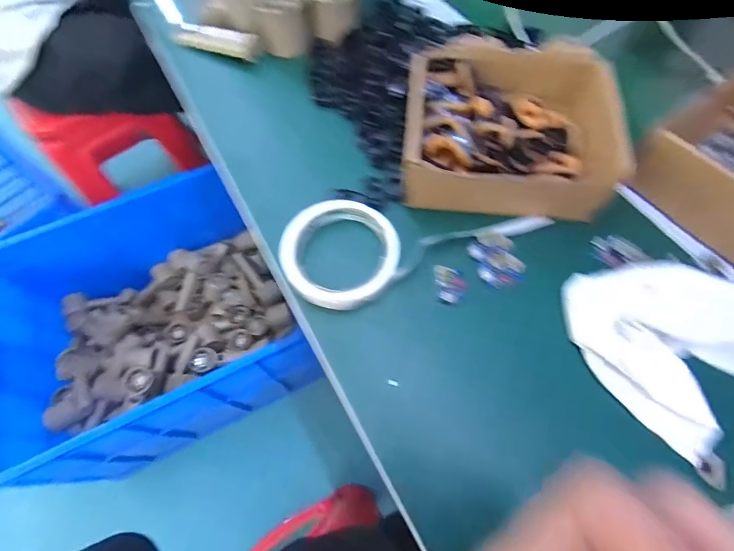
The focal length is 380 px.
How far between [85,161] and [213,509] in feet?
3.03

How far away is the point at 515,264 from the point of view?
30.7 cm

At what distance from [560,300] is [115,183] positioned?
1401mm

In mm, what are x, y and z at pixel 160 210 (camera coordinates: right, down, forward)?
(-519, -163, 947)

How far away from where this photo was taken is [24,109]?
2.459ft

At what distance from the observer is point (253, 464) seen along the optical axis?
0.98 m

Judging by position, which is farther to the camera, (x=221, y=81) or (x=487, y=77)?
(x=221, y=81)

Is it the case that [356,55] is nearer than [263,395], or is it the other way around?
[356,55]

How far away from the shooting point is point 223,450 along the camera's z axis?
1.03 meters

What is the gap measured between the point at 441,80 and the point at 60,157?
0.87 m

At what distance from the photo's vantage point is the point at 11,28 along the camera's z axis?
0.65 meters

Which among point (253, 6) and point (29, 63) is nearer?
point (253, 6)

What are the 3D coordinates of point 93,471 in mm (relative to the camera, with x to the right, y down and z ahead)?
(-552, 395, 755)

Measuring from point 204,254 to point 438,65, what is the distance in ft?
2.57

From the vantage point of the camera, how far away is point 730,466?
240mm

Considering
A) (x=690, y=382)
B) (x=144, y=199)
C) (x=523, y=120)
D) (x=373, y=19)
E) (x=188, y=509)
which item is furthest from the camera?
(x=188, y=509)

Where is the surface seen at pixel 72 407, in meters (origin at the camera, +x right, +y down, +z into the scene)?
(-0.597, 0.267, 0.760)

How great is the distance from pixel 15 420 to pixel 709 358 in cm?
103.0

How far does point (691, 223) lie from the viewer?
12.99 inches

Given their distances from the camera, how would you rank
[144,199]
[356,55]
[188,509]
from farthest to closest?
[188,509] → [144,199] → [356,55]

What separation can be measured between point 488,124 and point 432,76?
7.0 centimetres

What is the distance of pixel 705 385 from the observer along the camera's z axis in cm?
26.3

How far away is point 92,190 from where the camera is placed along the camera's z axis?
2.994ft
